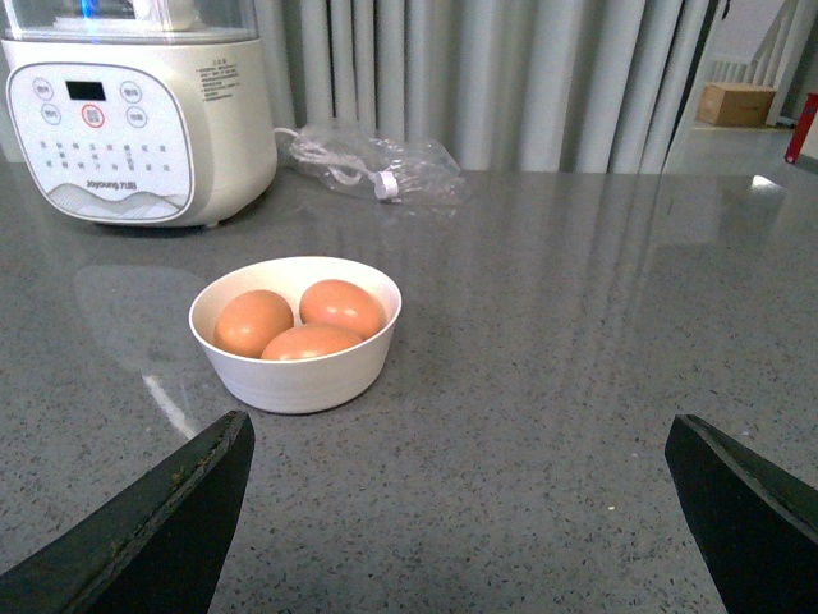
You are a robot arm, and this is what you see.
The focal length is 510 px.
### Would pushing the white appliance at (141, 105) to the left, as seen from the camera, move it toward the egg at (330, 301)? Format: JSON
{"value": "no"}

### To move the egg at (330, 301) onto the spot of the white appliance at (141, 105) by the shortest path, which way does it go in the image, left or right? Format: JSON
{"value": "left"}

